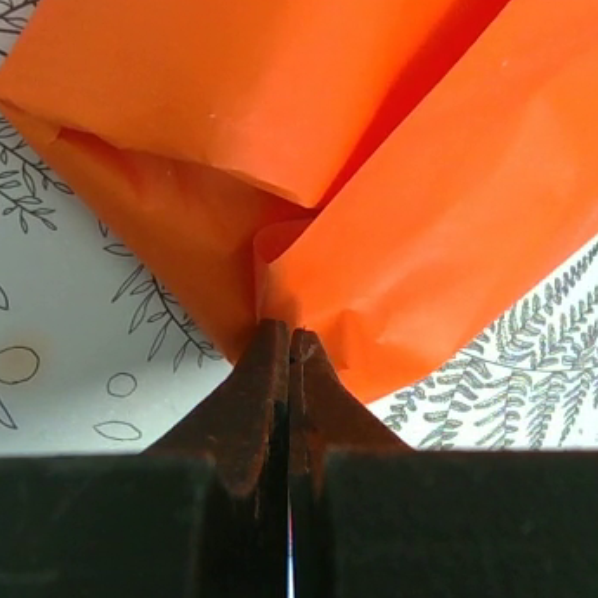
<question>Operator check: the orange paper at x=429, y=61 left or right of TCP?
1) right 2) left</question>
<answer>1</answer>
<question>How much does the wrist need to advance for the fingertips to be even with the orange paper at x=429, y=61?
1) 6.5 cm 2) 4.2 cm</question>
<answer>2</answer>
